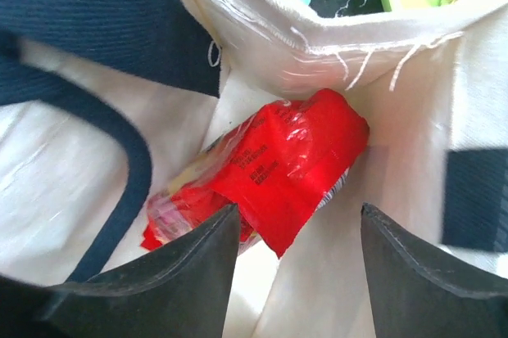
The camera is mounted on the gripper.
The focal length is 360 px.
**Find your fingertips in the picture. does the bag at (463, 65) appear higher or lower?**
In the picture, the bag at (463, 65) appears higher than the fingertips.

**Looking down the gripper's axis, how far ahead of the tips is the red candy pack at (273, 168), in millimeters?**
37 millimeters in the pointing direction.

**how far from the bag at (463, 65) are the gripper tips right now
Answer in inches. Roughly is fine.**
Around 3 inches, I'd say.

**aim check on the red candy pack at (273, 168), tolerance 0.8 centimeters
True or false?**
False.

